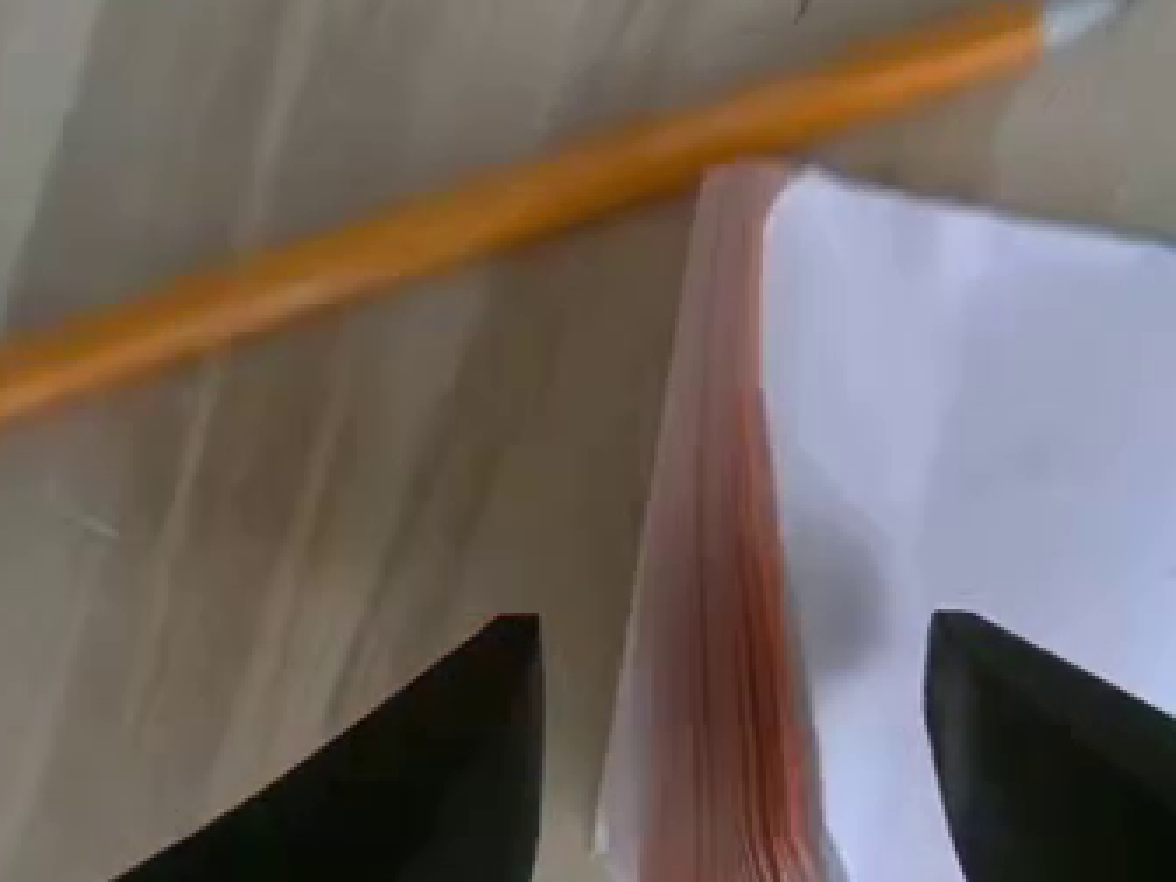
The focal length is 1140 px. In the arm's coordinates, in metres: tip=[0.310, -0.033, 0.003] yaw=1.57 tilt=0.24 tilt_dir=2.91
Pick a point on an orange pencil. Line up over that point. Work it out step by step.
Orange pencil: at (278, 271)
Where the gripper would land: (747, 634)
Error right in the picture ≈ -0.047 m
Error up in the picture ≈ 0.037 m
Picture right, in the arm's axes = (cos(yaw), sin(yaw)) = (cos(1.57), sin(1.57)) = (0.001, 1.000)
Picture up, in the arm's axes = (-sin(yaw), cos(yaw)) = (-1.000, 0.001)
Move = error right * picture right + error up * picture up = -0.047 * (0.001, 1.000) + 0.037 * (-1.000, 0.001) = (-0.037, -0.047) m
New position = tip + move = (0.310, -0.033) + (-0.037, -0.047) = (0.273, -0.080) m
Length of the move = sqrt((-0.037)^2 + (-0.047)^2) = 0.060 m
Lined up before moving (within 0.02 m)? 0.060 >= 0.02, so no
